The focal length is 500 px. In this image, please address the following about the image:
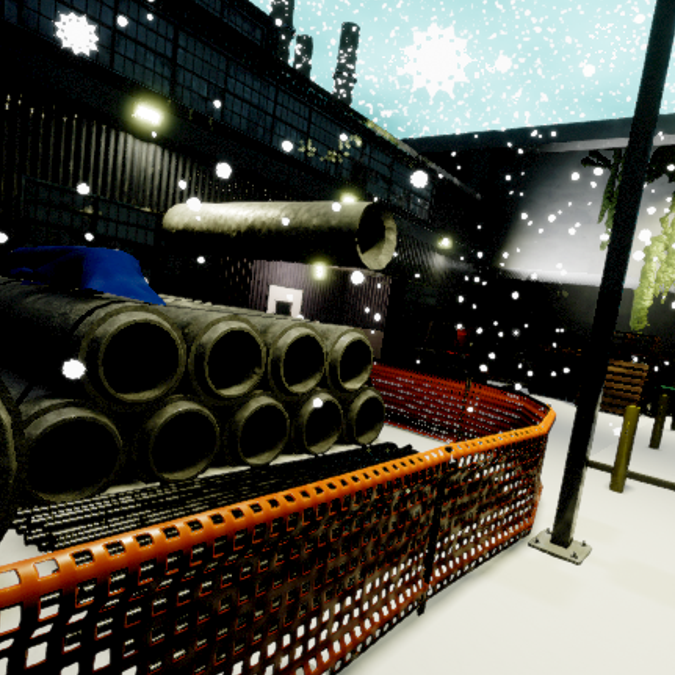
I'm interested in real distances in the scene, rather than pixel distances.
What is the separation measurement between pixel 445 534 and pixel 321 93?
13.1 metres

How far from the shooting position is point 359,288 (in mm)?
18590

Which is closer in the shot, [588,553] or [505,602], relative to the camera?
[505,602]

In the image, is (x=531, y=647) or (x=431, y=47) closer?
(x=431, y=47)

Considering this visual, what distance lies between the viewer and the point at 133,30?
10.6 meters

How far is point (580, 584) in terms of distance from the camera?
4076 mm

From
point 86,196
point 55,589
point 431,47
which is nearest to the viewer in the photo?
point 431,47

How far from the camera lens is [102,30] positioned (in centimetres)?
1021

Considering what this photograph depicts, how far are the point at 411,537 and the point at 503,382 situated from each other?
19.5 meters

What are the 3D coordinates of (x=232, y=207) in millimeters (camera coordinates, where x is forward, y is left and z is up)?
(10066, 1936, 2431)

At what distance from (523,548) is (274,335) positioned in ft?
12.5

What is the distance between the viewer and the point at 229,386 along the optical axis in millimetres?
6221

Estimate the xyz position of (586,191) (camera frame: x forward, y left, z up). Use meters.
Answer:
(20.22, -10.31, 5.97)

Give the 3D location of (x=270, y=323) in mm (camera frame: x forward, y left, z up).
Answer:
(6776, 854, 162)

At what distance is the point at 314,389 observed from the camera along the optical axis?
23.6 ft

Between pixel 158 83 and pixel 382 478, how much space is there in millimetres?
10849

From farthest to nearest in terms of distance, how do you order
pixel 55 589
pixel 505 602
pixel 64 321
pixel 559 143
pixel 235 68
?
pixel 559 143 → pixel 235 68 → pixel 64 321 → pixel 505 602 → pixel 55 589

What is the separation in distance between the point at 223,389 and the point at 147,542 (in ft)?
7.78

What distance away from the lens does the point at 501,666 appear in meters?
2.93

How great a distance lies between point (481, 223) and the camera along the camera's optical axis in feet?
75.6

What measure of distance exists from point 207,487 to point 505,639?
3.12 metres

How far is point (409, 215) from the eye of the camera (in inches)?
707

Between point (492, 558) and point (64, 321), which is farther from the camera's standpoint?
point (64, 321)
